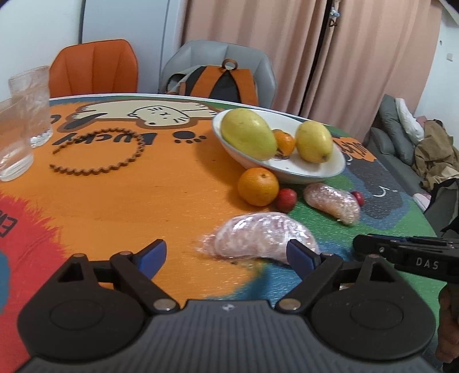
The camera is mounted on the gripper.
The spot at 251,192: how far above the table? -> It's 22 mm up.
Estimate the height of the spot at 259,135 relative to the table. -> It's 53 mm up.
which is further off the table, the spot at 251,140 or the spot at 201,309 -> It's the spot at 201,309.
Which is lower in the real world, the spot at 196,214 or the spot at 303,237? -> It's the spot at 196,214.
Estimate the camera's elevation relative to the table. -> The camera is at 154 mm.
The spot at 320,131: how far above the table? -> Its height is 62 mm.
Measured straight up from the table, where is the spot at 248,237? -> It's 21 mm up.
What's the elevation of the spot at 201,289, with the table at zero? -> Its height is 0 mm.
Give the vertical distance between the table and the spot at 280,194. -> It's 20 mm up.
